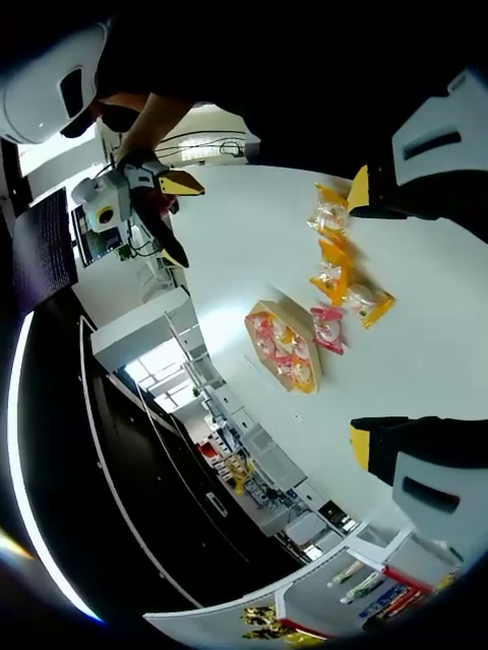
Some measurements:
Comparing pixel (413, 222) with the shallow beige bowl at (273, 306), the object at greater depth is the shallow beige bowl at (273, 306).
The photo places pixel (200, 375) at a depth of 2.9 m.
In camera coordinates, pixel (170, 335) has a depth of 4.5 m.
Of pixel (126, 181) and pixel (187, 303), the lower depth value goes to pixel (126, 181).
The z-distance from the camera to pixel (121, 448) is 2.8 m.
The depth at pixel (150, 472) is 3.1 m.
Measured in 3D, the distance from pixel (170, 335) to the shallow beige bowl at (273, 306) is 4.5 m.
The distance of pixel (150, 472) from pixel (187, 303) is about 3.6 m.
